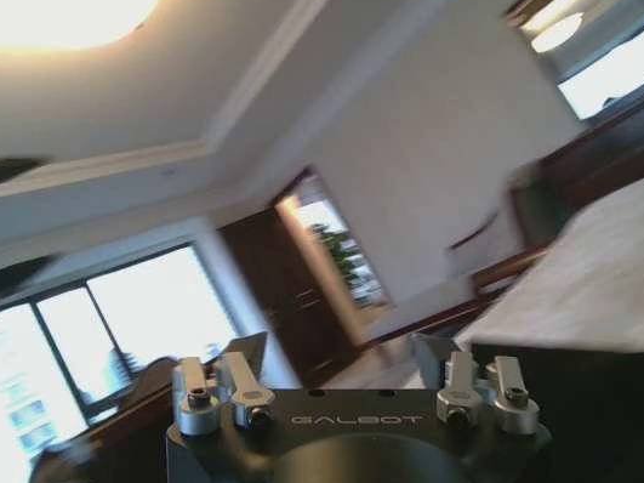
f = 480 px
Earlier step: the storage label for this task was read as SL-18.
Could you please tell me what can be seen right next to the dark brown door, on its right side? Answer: An opening with green leaves visible
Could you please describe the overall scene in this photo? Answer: This is a tilted, somewhat blurry view of an indoor room with pale walls, a ceiling with moulding and bright lights. Large windows are on the left, a dark brown door is near the middle, and dark wooden furniture and a pale surface are on the right. Part of a black and silver gripper fills the bottom of the view.
i need the depth for the spot at pixel (106, 158)
Answer in m. Answer: 3.63 meters
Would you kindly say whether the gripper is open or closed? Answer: It looks open
Of the spot at pixel (586, 466) and the spot at pixel (583, 104), is the latter farther from the camera? Reply YES or NO. Answer: YES
Distance of the spot at pixel (488, 131) from the lens, in m? Answer: 3.66 meters
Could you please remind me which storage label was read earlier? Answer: The storage label read earlier was SL-18.
Camera-to-spot near (613, 428) range, in m? Answer: 0.33 meters
